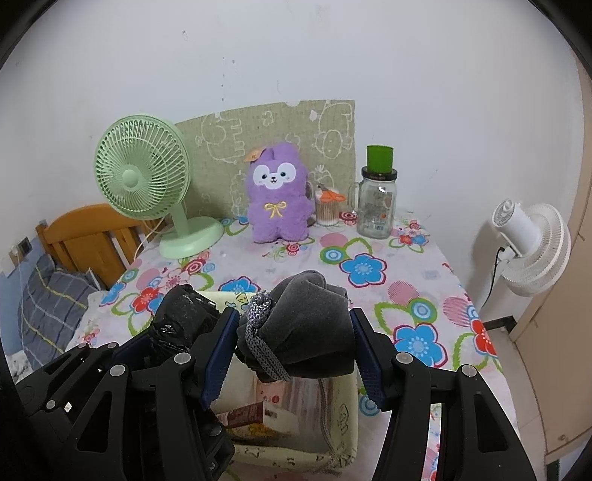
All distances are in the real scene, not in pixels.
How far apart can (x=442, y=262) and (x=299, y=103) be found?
456 millimetres

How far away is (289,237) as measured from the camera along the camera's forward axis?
0.479 m

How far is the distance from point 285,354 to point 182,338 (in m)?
0.059

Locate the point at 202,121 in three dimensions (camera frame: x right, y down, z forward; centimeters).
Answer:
(-23.0, -30.0, 49.1)

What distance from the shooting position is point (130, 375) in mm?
60

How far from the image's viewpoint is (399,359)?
0.232 ft

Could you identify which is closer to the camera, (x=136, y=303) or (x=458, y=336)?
(x=458, y=336)

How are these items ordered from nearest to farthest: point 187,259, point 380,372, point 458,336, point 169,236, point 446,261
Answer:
point 380,372, point 458,336, point 446,261, point 187,259, point 169,236

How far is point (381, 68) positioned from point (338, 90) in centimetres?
12.6

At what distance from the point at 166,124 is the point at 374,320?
1.485 ft

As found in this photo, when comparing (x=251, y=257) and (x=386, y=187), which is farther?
(x=251, y=257)

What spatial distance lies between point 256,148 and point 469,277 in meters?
0.854

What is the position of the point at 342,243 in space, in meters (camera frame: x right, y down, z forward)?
(0.094, 0.006, 0.465)

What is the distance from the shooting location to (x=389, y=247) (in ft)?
1.448

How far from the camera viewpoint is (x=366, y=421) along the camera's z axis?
0.179 meters

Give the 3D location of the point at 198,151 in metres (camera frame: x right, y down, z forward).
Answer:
(-0.252, -0.236, 0.532)

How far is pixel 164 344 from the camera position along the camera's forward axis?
0.338 ft

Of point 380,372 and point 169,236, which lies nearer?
point 380,372

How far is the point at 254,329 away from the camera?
0.317 ft

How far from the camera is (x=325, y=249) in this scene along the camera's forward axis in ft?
1.496

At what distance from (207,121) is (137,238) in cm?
47.2

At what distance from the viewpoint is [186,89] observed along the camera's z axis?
440 millimetres

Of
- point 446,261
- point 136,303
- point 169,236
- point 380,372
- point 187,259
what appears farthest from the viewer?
point 169,236
